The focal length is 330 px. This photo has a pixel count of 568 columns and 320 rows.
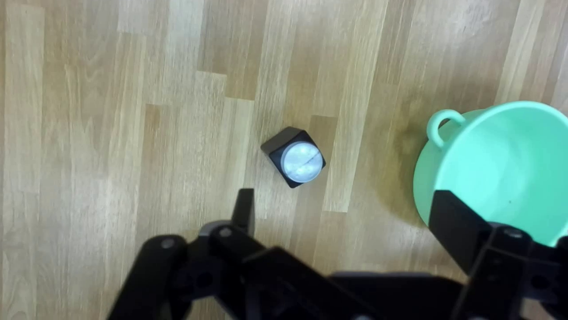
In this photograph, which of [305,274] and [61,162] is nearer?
[305,274]

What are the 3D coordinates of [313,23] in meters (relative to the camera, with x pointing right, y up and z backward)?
(0.027, 0.124, -0.293)

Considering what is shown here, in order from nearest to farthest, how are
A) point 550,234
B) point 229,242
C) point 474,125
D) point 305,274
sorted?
point 305,274 < point 229,242 < point 474,125 < point 550,234

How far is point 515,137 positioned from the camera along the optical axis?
0.332m

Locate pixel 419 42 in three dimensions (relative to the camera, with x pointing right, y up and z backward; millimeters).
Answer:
(130, 114, -313)

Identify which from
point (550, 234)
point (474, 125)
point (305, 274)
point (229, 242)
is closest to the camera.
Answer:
point (305, 274)

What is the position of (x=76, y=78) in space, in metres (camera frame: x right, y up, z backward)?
(-0.171, 0.068, -0.269)

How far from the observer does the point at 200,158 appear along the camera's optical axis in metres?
0.298

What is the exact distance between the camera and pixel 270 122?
0.995ft

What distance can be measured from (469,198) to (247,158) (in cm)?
23.9

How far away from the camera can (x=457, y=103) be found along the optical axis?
0.331 meters

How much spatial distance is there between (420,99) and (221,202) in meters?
0.220

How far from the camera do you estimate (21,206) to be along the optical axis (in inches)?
10.95

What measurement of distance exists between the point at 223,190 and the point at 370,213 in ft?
0.499

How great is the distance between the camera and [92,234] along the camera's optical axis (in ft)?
0.962

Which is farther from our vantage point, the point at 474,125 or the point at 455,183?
the point at 455,183

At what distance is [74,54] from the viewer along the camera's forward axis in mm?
266

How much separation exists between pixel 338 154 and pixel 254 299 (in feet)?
0.781

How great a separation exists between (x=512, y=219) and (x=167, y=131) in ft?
1.191

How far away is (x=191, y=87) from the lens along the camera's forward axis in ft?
0.939

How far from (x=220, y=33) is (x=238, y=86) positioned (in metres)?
0.047

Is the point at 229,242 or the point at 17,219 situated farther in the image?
the point at 17,219

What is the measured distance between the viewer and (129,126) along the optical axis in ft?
0.929
